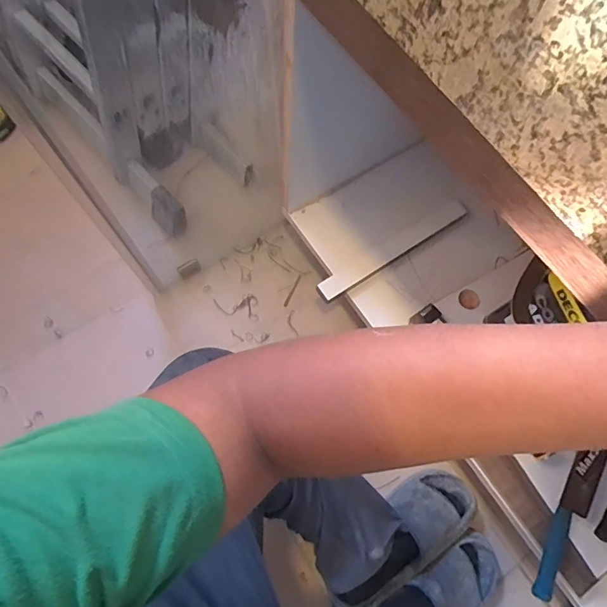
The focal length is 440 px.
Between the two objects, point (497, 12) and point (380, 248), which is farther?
point (380, 248)

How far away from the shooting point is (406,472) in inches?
32.03

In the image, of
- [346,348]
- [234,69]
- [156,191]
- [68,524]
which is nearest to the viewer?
[68,524]

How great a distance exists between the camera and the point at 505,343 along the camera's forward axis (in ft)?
0.72

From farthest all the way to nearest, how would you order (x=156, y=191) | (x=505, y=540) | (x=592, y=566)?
1. (x=156, y=191)
2. (x=505, y=540)
3. (x=592, y=566)

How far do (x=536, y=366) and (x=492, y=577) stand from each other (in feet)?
2.29

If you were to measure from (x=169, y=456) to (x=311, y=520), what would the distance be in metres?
0.44

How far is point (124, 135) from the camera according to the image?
0.89m

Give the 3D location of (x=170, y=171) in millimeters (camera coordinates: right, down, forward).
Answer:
(-304, -301, 1005)

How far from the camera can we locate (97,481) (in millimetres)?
211

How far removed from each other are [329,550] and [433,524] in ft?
0.60

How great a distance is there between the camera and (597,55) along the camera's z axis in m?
0.20

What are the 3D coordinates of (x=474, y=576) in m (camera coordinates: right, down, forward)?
(0.279, 0.444, 0.718)

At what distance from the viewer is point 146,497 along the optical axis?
0.22m

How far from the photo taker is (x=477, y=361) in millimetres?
222

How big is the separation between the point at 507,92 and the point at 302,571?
773 millimetres

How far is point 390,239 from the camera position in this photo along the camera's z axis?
796 millimetres

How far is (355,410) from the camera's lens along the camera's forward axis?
24.2 cm

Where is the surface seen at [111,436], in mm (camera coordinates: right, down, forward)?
(-101, 69, 231)

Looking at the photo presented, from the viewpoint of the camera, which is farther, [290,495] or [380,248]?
[380,248]

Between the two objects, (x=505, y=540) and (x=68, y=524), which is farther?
(x=505, y=540)

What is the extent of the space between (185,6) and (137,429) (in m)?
0.78

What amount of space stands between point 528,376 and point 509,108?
0.15 meters
